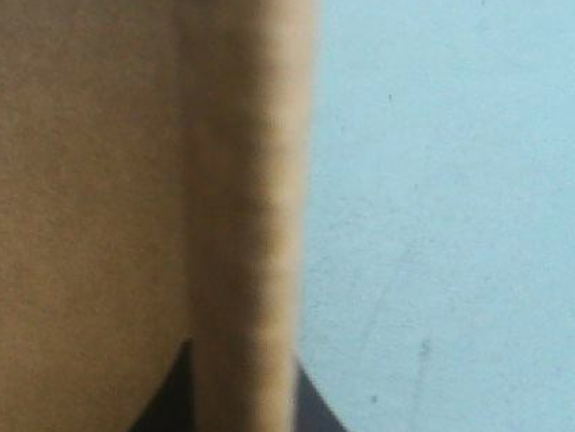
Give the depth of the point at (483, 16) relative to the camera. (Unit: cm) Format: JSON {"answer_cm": 43.3}
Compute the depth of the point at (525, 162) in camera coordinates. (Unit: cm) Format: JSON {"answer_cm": 40.8}
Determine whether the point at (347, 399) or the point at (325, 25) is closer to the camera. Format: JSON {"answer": "point at (347, 399)"}
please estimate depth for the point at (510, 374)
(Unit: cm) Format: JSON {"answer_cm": 37.3}
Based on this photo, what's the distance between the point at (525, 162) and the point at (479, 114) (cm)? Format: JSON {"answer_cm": 3.7}
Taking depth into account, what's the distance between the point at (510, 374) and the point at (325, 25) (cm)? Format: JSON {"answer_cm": 22.4}
